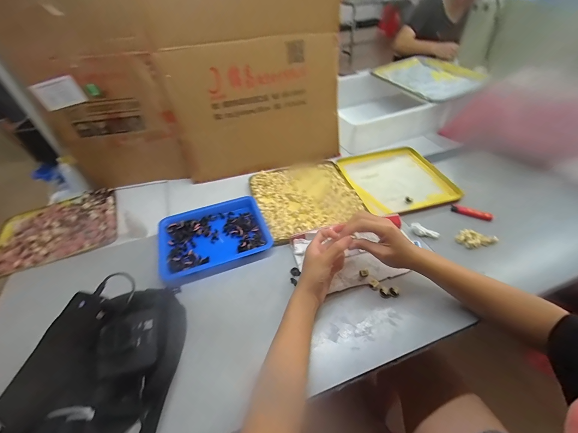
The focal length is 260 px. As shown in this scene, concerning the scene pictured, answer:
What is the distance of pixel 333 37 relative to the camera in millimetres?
594

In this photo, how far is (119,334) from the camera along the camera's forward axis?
361 mm

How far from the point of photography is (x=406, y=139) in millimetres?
805

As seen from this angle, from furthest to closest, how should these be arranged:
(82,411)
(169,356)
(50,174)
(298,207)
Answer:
(50,174) > (298,207) > (169,356) > (82,411)

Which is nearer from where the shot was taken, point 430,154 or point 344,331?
point 344,331

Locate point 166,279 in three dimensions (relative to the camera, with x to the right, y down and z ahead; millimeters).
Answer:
(-222, 114, 474)

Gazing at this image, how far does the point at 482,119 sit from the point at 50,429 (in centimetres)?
104.0

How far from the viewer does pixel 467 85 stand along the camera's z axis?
31.31 inches

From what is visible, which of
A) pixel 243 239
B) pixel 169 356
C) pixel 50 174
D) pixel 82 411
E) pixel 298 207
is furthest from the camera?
pixel 50 174

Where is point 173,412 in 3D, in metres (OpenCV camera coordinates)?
(-0.156, 0.264, 0.353)

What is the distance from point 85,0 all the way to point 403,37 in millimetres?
1523

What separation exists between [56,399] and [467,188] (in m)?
0.938

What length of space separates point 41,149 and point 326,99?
0.779 meters

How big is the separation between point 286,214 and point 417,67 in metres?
0.810

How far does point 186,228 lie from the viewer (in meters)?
0.570

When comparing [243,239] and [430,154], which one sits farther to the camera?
[430,154]

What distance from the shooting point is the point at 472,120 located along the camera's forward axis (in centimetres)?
73.2

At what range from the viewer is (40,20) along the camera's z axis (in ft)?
1.460

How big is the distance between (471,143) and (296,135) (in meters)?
0.544

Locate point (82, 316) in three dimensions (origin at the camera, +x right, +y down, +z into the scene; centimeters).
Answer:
(-29.4, 14.3, 37.2)

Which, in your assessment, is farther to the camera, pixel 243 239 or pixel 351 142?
pixel 351 142

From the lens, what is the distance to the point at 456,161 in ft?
2.413

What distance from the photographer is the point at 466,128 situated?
76.2cm
